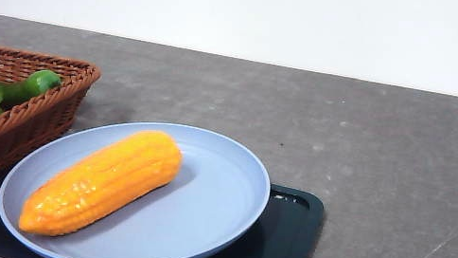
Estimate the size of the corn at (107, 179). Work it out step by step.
True span ≈ 13.2 cm
Edge pixels: (19, 227), (175, 144)
Apparent span = √((175 − 19)² + (227 − 144)²) = 177 px
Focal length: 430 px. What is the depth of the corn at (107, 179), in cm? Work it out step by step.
Depth = focal length × true span / apparent span = 430 × 13.2 / 177 = 32.1 cm
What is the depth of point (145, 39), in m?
0.78
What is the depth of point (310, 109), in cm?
57.8
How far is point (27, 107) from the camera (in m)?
0.36
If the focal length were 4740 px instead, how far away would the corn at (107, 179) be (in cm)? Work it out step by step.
Depth = focal length × true span / apparent span = 4740 × 13.2 / 177 = 353.5 cm
